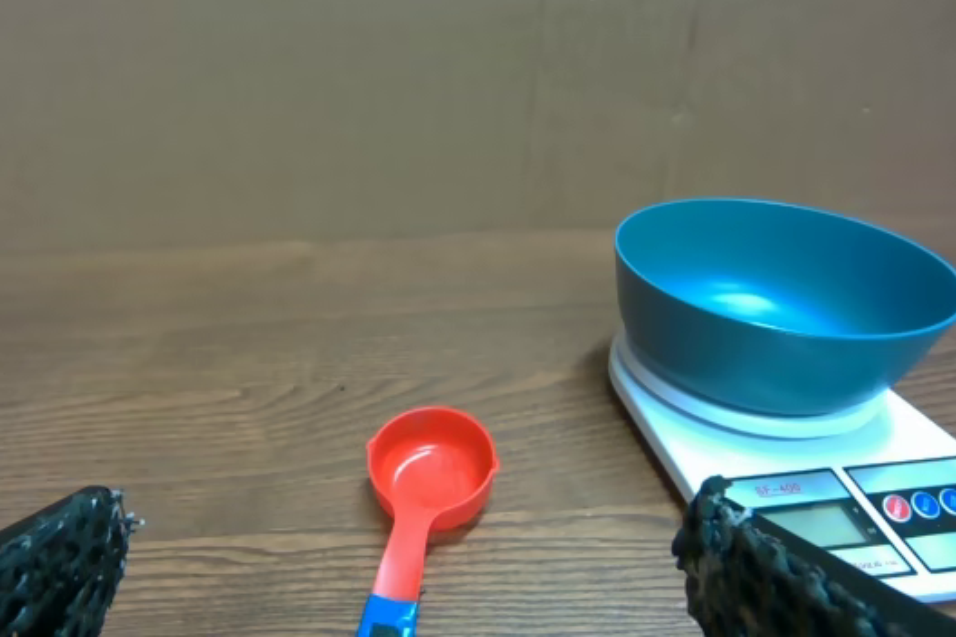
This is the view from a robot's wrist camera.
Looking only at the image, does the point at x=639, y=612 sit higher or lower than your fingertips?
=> lower
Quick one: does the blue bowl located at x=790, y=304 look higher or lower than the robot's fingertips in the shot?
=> higher
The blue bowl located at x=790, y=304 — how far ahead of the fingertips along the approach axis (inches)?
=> 11in
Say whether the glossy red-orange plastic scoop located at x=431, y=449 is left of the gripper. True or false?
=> false
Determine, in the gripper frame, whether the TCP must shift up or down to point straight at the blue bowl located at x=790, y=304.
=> down
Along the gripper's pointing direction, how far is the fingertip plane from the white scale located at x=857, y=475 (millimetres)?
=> 154mm
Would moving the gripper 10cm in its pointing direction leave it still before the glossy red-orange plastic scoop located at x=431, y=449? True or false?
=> true
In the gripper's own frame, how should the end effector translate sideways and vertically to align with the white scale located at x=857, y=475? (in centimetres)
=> right: 22cm / down: 13cm
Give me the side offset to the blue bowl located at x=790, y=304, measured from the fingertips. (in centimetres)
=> right: 25cm
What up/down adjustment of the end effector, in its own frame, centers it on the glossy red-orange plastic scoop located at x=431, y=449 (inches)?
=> down: 5in
